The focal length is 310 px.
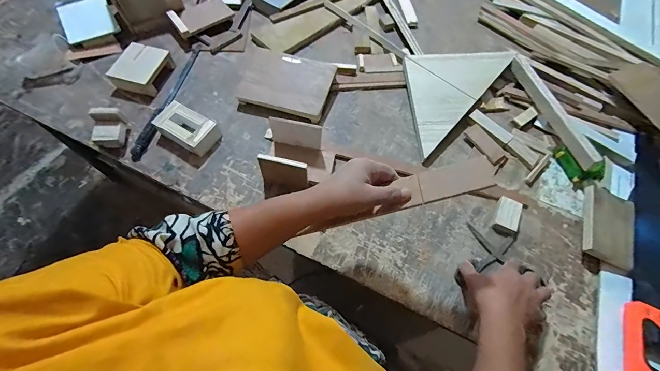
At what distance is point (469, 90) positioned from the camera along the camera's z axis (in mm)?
650

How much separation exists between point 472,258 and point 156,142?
2.078 ft

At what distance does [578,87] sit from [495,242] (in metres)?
0.455

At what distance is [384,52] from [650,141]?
576 mm

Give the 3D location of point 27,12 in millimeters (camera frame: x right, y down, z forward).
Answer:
(-758, -435, 760)

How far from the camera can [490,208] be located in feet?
1.851

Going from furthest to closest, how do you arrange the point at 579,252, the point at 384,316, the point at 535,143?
the point at 384,316 > the point at 535,143 > the point at 579,252

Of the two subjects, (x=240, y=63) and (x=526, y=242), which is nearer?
(x=526, y=242)

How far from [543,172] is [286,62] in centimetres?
56.4

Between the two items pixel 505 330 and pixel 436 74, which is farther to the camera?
pixel 436 74

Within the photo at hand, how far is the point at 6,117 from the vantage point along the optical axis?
165.9 cm

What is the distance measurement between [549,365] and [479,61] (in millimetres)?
593

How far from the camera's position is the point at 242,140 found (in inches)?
24.21

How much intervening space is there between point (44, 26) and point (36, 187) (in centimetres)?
116.2

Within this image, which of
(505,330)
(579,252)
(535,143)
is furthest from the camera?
(535,143)

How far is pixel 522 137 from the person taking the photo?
63.3 centimetres

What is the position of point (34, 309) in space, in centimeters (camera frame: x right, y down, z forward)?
(-16.5, 6.9, 17.0)

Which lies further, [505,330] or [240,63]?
[240,63]

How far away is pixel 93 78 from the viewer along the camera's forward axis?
26.34 inches

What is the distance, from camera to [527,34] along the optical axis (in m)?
0.777

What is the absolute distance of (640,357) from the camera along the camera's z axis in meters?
0.426

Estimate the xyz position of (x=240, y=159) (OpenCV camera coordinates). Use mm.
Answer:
(-174, -52, 594)

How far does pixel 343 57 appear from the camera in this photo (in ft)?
2.353
